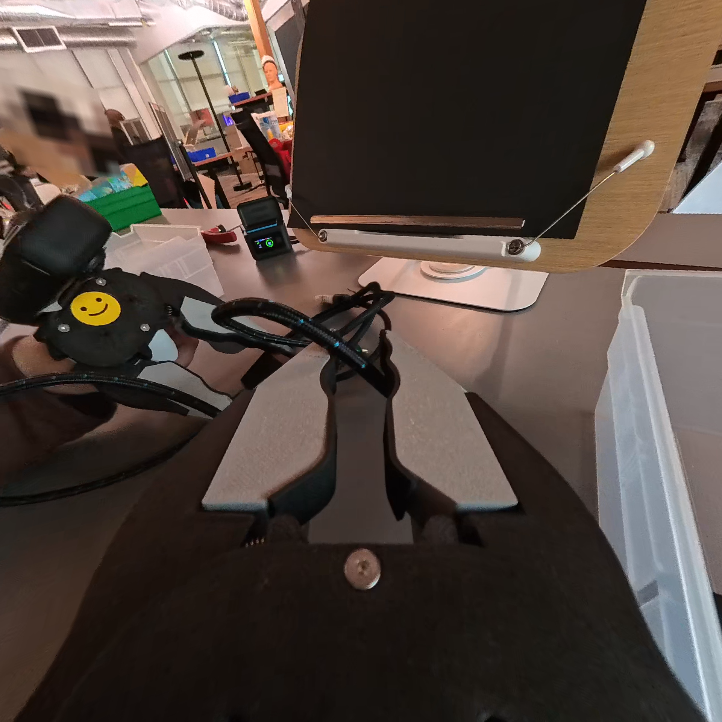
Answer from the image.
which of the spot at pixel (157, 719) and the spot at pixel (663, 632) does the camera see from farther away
The spot at pixel (663, 632)

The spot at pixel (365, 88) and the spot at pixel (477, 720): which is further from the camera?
The spot at pixel (365, 88)

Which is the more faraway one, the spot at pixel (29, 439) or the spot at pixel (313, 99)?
The spot at pixel (313, 99)

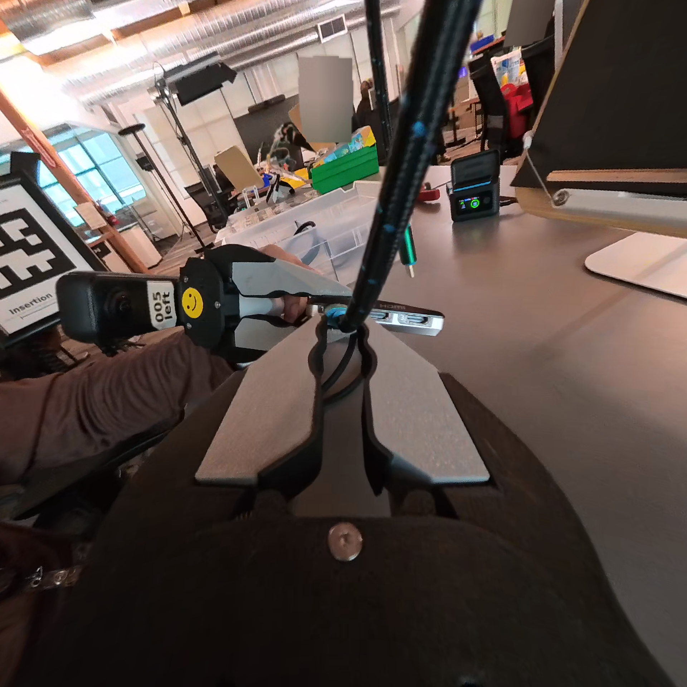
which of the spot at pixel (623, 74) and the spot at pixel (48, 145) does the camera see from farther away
The spot at pixel (48, 145)

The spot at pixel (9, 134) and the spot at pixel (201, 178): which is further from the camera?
The spot at pixel (9, 134)

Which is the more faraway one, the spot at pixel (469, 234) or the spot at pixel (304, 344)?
The spot at pixel (469, 234)

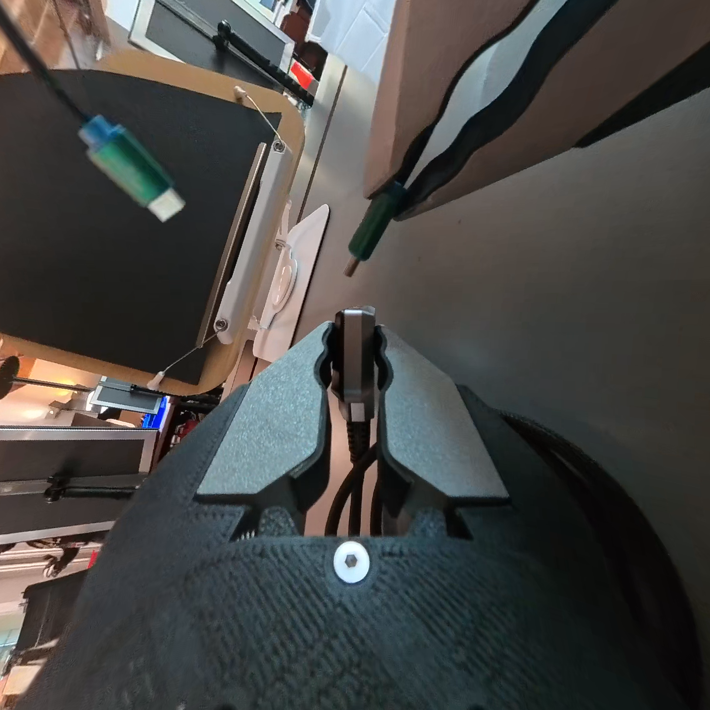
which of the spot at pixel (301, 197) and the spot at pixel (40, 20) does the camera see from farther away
The spot at pixel (40, 20)

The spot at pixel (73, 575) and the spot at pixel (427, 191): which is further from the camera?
The spot at pixel (73, 575)

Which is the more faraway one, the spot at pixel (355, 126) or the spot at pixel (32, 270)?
The spot at pixel (355, 126)

